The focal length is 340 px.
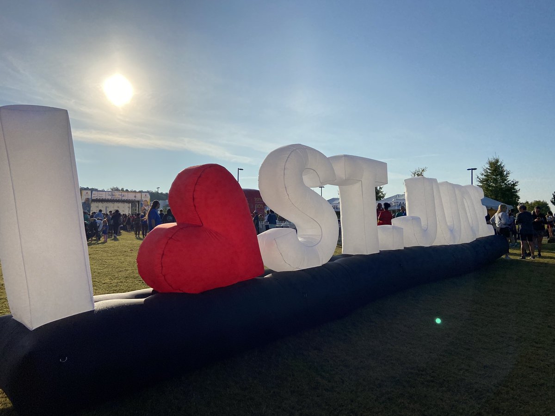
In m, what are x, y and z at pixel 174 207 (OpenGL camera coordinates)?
(-0.91, 0.01, -2.96)

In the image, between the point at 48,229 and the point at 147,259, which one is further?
the point at 147,259

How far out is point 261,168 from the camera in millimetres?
3688

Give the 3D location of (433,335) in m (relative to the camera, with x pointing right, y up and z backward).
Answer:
(1.56, -1.28, -3.36)

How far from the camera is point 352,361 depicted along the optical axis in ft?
9.07

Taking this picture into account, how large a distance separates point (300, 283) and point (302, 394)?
3.94 feet

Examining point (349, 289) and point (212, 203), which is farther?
point (349, 289)

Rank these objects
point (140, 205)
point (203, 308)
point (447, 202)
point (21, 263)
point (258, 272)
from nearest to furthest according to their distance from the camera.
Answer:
point (21, 263)
point (203, 308)
point (258, 272)
point (447, 202)
point (140, 205)

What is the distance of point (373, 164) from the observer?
15.6ft

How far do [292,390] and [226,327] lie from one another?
0.65 meters

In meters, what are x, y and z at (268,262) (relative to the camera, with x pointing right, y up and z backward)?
(-0.09, -0.57, -3.51)

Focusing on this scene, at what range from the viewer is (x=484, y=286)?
5.53 meters

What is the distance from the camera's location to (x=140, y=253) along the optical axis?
2830 millimetres

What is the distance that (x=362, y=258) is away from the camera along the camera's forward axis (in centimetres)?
446

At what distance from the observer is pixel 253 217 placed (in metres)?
15.0

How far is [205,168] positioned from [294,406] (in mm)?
1938

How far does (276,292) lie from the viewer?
3074 millimetres

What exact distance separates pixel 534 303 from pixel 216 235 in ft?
14.6

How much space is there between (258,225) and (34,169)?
1420cm

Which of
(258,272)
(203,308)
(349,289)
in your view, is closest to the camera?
(203,308)

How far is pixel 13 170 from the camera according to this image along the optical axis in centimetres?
199

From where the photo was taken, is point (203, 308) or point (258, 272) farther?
point (258, 272)

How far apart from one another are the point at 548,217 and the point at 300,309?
22654 mm
